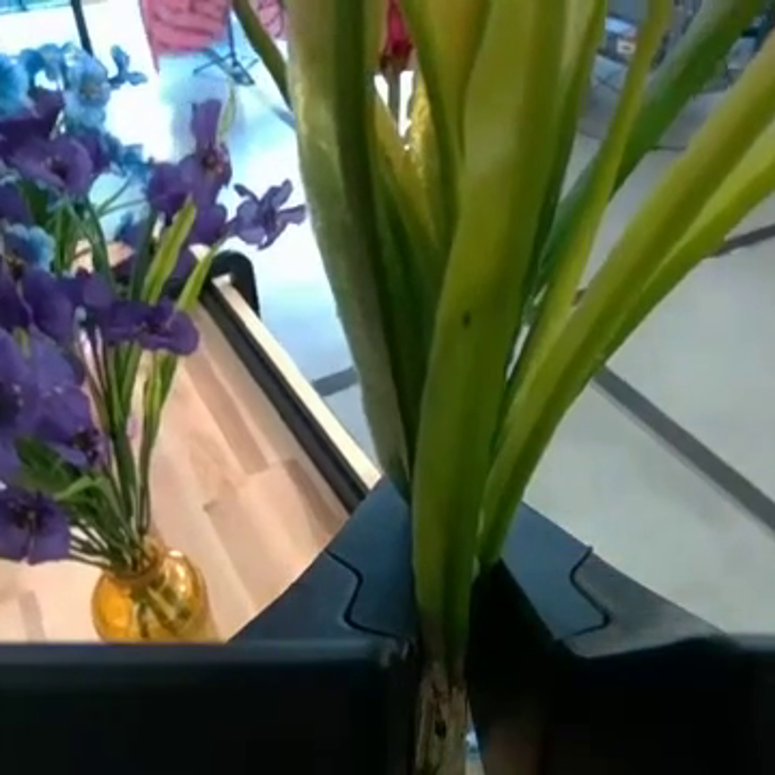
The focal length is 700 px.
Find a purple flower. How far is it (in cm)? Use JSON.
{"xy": [18, 517], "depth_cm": 21.3}
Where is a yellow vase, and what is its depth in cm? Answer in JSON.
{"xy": [151, 606], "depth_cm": 38.3}
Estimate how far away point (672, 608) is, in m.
0.064
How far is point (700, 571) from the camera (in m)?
1.499
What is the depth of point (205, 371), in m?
0.685
